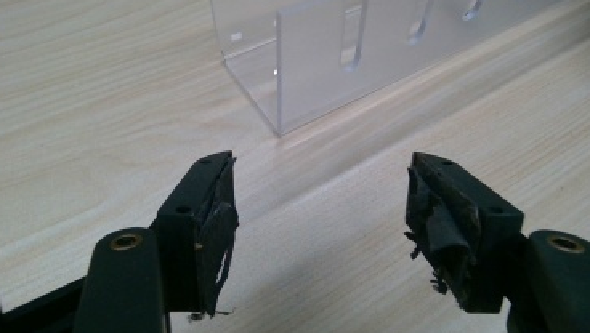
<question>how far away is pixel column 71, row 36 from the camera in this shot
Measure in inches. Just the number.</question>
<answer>8.3</answer>
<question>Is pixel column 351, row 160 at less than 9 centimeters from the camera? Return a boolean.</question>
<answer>False</answer>
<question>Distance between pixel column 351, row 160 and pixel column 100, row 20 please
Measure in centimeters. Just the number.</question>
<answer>18.5</answer>
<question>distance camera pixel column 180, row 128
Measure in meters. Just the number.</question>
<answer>0.175</answer>
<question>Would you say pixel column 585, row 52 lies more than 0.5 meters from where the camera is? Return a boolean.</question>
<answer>False</answer>
